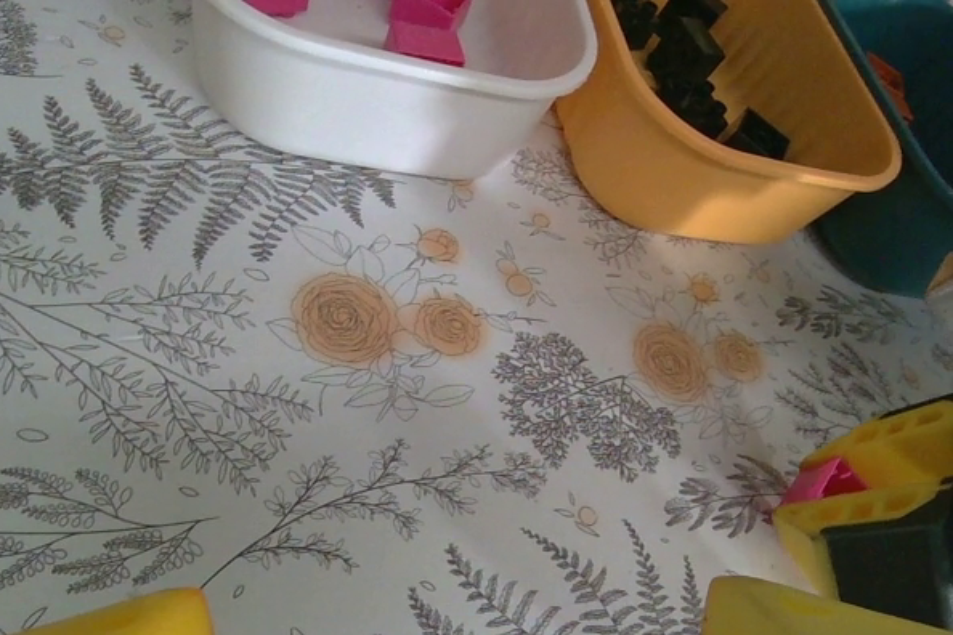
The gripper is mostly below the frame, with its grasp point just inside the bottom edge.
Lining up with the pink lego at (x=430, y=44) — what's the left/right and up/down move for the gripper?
1 centimeter to the left, then 9 centimeters up.
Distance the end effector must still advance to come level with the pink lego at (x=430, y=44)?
25 centimeters.
